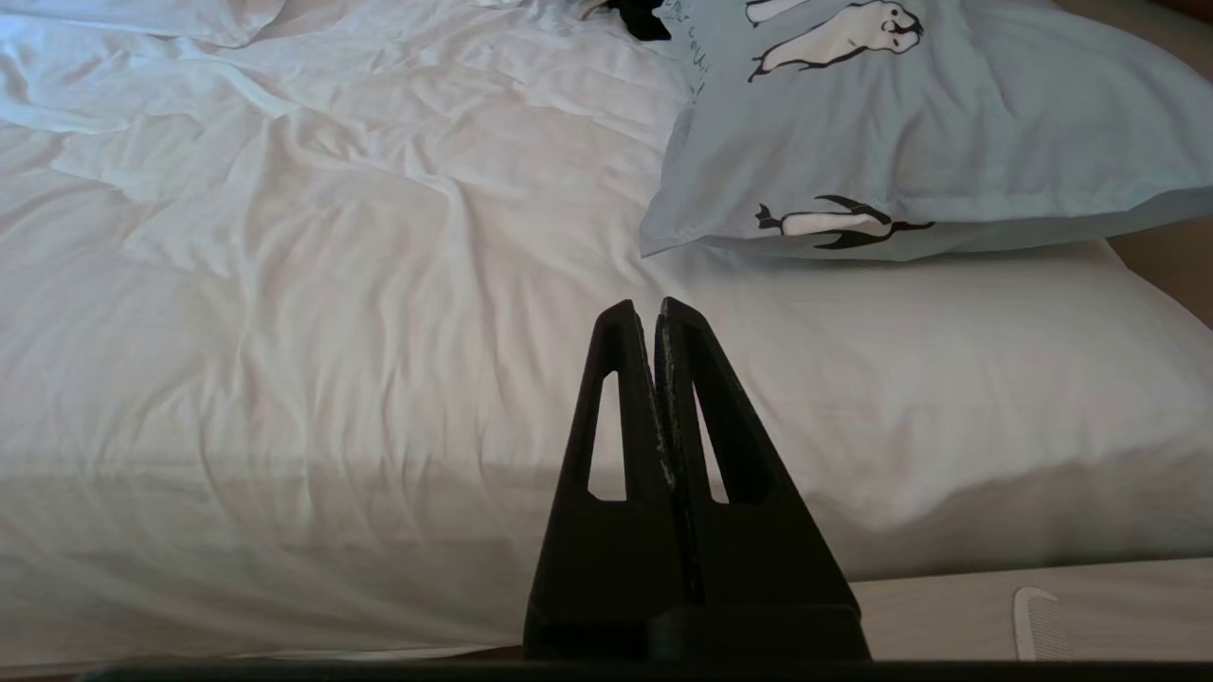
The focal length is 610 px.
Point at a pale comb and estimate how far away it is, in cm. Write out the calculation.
Position in the image: (1040, 620)
Endpoints: (1013, 625), (1060, 621)
Apparent size = sqrt((1060 - 1013)^2 + (625 - 621)^2) = 47 px
Actual size: about 2.8 cm
Distance from the camera = focal length * actual size / apparent size = 610 * 2.8 / 47 = 36.3 cm
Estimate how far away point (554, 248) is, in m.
0.474
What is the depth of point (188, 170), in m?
0.571
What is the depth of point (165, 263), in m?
0.463
